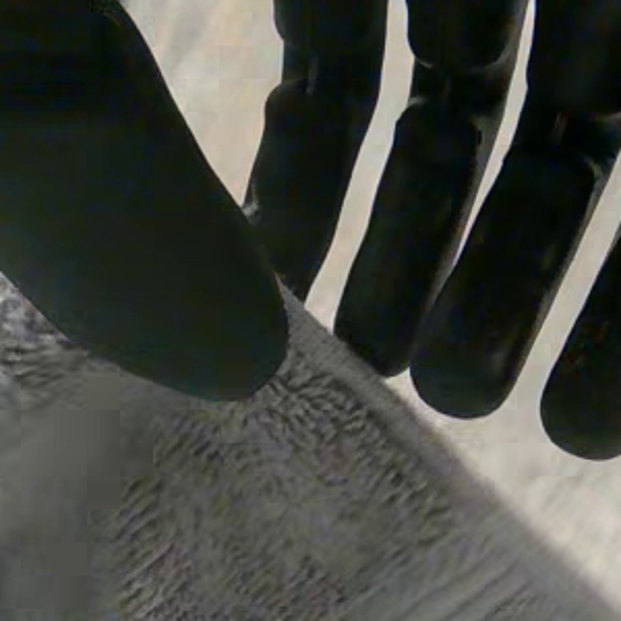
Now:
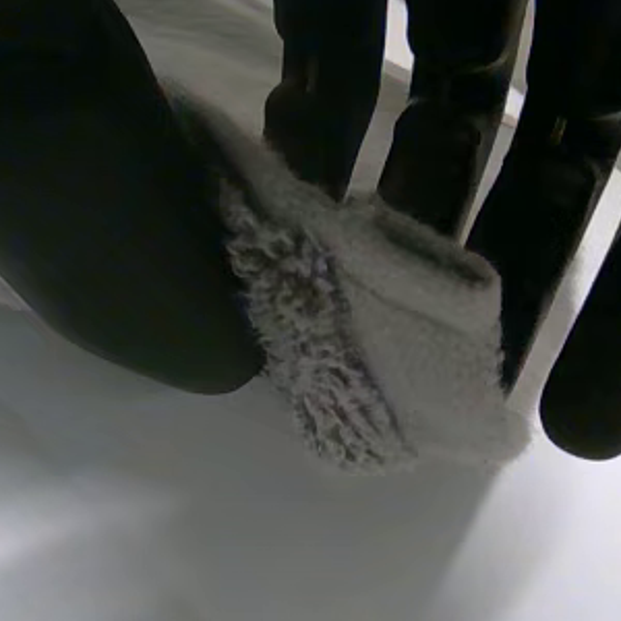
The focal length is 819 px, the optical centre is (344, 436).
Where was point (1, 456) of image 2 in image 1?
out of view
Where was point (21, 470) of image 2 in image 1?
out of view
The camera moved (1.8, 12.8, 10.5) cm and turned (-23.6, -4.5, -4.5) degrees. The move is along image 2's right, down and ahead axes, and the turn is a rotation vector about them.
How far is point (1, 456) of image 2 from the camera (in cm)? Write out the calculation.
In image 1: out of view, so can't triangulate
Estimated depth ≈ 18.0 cm
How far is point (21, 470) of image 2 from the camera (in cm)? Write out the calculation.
In image 1: out of view, so can't triangulate
Estimated depth ≈ 18.0 cm
